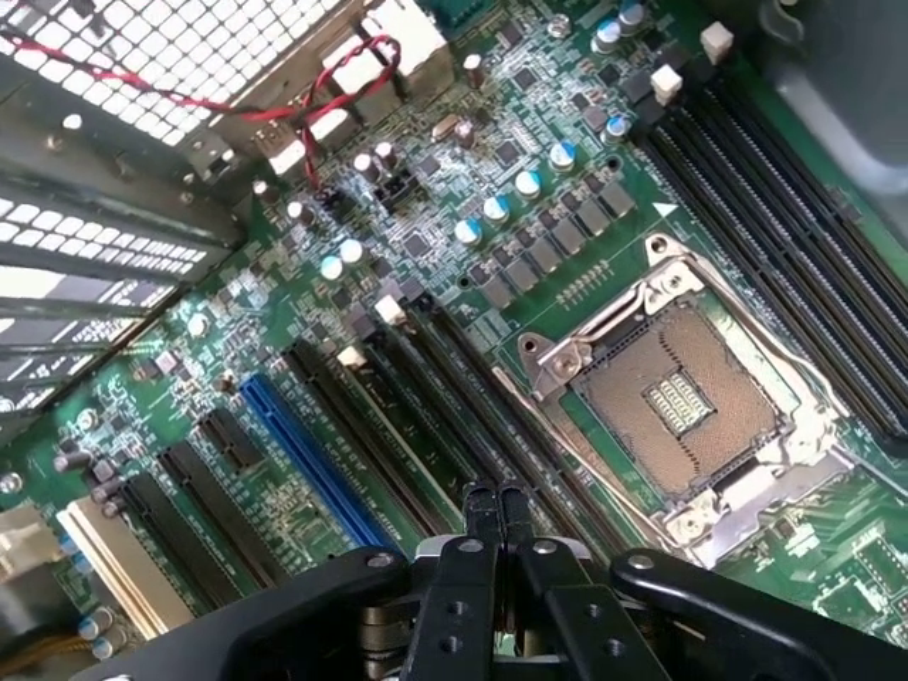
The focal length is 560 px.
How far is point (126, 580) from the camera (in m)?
0.20
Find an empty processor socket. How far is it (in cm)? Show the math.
Location: (680, 402)
Edges: (625, 337), (734, 465)
Size in pixels = √((734 − 625)² + (465 − 337)²) = 168 px
Physical size ≈ 5.8 cm
Depth = focal length × physical size ÷ size in pixels = 560 × 5.8 ÷ 168 = 19.3 cm
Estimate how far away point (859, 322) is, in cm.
18.8
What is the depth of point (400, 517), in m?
0.20
